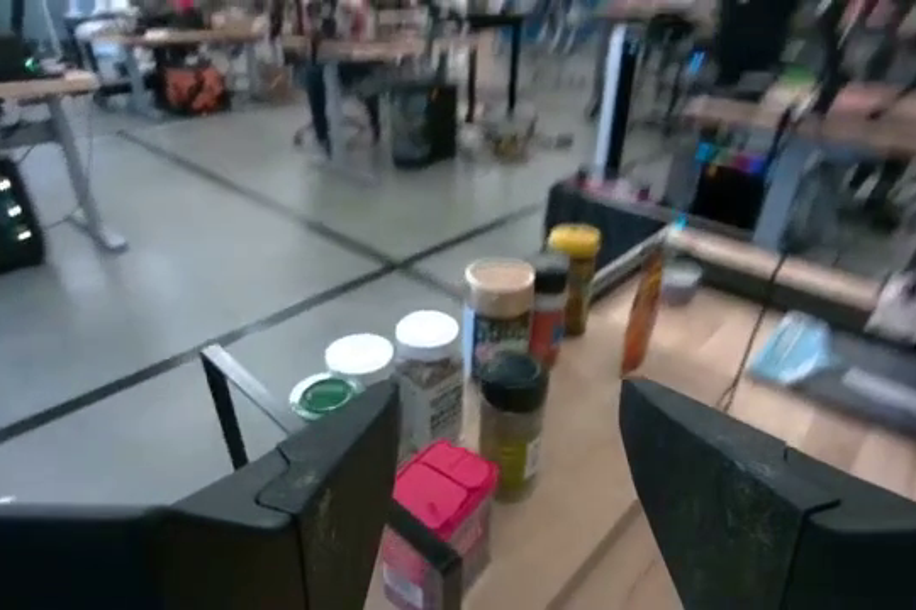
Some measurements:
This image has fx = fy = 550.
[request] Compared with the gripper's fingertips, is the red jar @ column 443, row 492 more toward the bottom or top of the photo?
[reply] bottom
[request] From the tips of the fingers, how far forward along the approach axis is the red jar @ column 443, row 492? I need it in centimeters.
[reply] 15
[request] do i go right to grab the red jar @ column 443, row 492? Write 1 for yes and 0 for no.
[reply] 0
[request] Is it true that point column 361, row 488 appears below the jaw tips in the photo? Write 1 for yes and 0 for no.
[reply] 1
